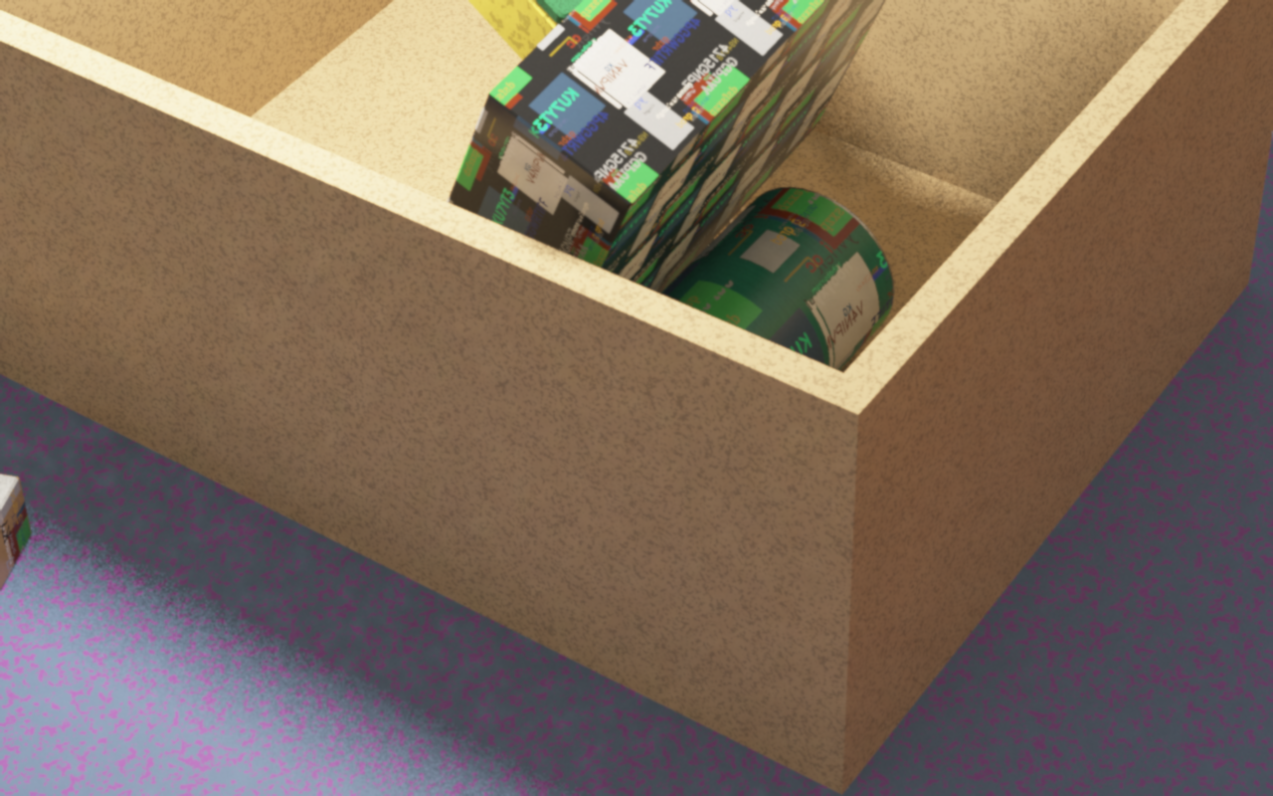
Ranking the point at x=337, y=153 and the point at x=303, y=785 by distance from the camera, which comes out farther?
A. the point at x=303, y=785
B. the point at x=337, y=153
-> B. the point at x=337, y=153
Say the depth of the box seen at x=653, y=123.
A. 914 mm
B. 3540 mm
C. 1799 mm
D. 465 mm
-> A. 914 mm
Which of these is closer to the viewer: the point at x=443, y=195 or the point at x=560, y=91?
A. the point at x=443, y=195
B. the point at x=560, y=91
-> B. the point at x=560, y=91
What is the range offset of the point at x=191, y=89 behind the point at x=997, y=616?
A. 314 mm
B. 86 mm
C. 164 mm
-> C. 164 mm
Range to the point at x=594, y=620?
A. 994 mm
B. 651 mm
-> A. 994 mm
